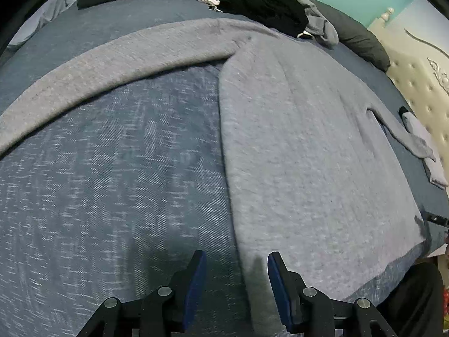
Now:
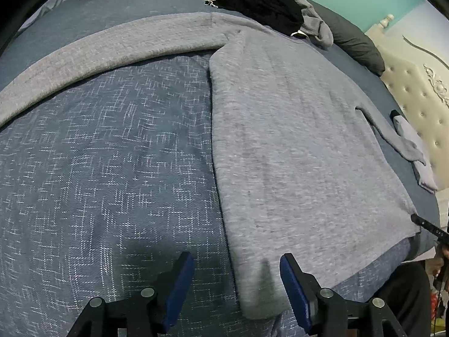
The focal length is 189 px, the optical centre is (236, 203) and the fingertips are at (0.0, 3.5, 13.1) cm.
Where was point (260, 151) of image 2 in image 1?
[270, 163]
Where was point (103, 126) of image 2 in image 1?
[124, 146]
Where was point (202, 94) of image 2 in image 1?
[219, 107]
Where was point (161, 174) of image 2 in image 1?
[189, 194]
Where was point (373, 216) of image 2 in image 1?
[380, 220]
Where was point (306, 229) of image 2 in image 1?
[313, 235]
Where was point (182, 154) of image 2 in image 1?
[208, 172]
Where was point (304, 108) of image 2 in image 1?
[315, 114]
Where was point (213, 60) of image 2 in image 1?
[224, 70]
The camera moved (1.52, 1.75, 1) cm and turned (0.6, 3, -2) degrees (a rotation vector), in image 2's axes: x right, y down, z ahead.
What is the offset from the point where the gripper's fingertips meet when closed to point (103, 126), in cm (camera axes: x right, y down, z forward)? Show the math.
Same point in image 1: (124, 146)
Lens distortion: too large to triangulate
Estimated depth ≈ 14.2 cm
Right of the camera ≈ -13.3 cm
Down from the camera ≈ -7.7 cm
Offset = (right, down, depth) − fingertips = (-13.3, -7.7, 14.2) − (0.0, 3.5, 13.1) = (-13.3, -11.2, 1.1) cm
Between the fingers? no
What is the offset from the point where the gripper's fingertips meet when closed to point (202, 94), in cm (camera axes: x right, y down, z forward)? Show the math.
Same point in image 1: (219, 107)
Lens distortion: too large to triangulate
Estimated depth ≈ 20.5 cm
Right of the camera ≈ -4.3 cm
Down from the camera ≈ -13.7 cm
Offset = (right, down, depth) − fingertips = (-4.3, -13.7, 20.5) − (0.0, 3.5, 13.1) = (-4.3, -17.2, 7.4) cm
Between the fingers? no
